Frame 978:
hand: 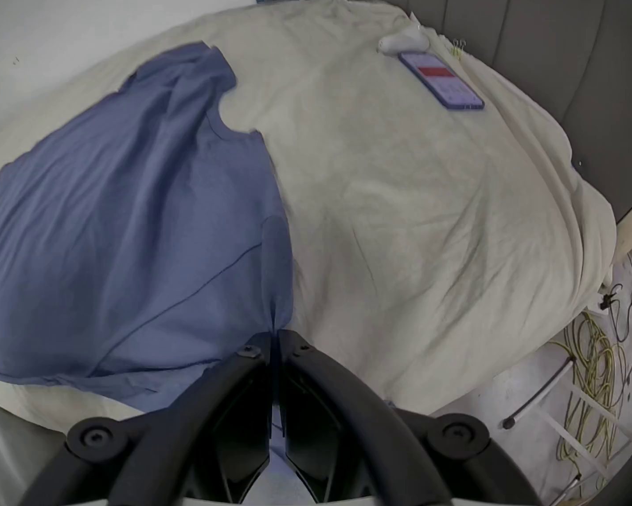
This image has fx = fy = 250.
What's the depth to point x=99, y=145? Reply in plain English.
In camera coordinates, point x=99, y=145 has a depth of 9.8 inches.
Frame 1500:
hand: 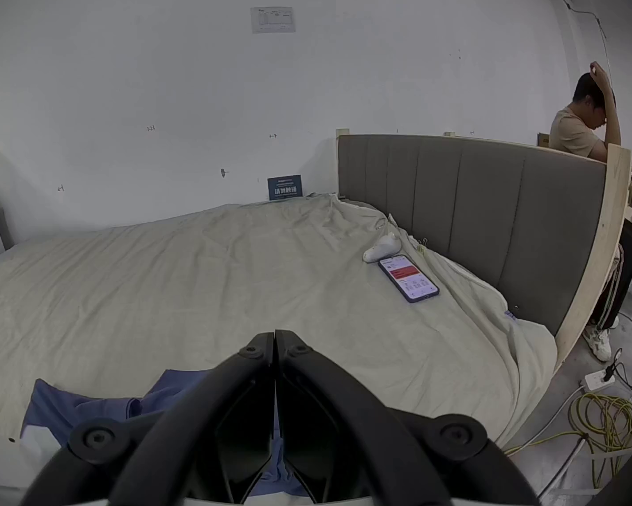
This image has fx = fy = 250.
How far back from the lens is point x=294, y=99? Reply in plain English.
The photo places point x=294, y=99 at a depth of 43.2 inches.
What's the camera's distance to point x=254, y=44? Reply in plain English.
Relative to the camera, point x=254, y=44 sits at a depth of 35.9 inches.
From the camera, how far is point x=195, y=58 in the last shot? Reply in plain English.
In camera coordinates, point x=195, y=58 in the last shot has a depth of 33.7 inches.
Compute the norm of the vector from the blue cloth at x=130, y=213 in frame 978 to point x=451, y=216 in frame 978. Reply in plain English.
The Euclidean distance from the blue cloth at x=130, y=213 in frame 978 to point x=451, y=216 in frame 978 measures 12.2 inches.
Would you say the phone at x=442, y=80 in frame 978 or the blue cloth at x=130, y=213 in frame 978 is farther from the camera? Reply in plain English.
Looking at the phone at x=442, y=80 in frame 978 and the blue cloth at x=130, y=213 in frame 978, the one further back is the phone.
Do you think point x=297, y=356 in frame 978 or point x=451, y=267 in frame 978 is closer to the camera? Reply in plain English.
In the comparison between point x=297, y=356 in frame 978 and point x=451, y=267 in frame 978, the closer to the camera is point x=297, y=356 in frame 978.
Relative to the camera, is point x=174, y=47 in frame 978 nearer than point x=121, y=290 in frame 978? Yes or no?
No.
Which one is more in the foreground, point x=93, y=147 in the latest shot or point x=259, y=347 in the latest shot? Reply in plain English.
Point x=93, y=147 in the latest shot and point x=259, y=347 in the latest shot differ in depth, and the closer of them is point x=259, y=347 in the latest shot.
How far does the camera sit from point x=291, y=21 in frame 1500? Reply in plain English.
Point x=291, y=21 in frame 1500 is at a depth of 35.6 inches.
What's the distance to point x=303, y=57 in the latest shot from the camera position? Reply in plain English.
The distance from the camera to point x=303, y=57 in the latest shot is 39.9 inches.
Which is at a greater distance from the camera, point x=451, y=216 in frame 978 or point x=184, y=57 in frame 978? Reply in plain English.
Checking point x=451, y=216 in frame 978 against point x=184, y=57 in frame 978, the farther from the camera turns out to be point x=184, y=57 in frame 978.
